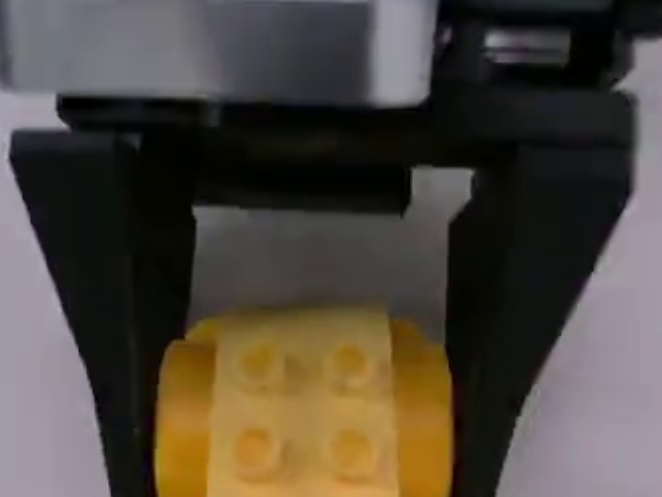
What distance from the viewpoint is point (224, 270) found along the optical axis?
7.99 inches

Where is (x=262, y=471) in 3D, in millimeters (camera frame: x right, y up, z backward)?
(-11, -36, -123)

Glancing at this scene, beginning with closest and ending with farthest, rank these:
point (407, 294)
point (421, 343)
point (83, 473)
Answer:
point (421, 343) → point (83, 473) → point (407, 294)

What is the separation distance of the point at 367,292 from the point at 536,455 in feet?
0.185

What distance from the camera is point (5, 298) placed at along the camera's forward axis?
19.6cm

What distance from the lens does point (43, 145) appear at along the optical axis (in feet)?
0.410

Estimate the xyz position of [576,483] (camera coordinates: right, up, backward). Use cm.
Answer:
(5.3, -5.1, -17.1)

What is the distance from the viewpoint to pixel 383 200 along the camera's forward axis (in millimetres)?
179

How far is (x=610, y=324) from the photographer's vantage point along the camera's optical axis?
19.6 cm

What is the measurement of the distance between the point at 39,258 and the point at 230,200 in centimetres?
6.1

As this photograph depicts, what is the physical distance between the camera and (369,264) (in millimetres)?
205

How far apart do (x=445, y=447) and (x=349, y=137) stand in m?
0.054

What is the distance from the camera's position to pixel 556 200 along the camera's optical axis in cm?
12.4

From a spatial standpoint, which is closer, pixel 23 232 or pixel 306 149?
pixel 306 149

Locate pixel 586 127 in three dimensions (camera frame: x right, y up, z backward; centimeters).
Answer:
(3.8, 1.8, -12.4)

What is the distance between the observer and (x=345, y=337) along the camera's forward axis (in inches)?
5.43

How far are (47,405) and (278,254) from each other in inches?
2.73

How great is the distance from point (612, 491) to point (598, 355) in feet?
0.112

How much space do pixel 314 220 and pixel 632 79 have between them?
110 millimetres

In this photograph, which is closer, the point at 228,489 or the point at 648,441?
the point at 228,489

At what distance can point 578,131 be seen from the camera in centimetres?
12.4

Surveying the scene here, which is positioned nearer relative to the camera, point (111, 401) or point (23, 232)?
point (111, 401)

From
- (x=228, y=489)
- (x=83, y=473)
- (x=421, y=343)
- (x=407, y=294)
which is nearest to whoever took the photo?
(x=228, y=489)
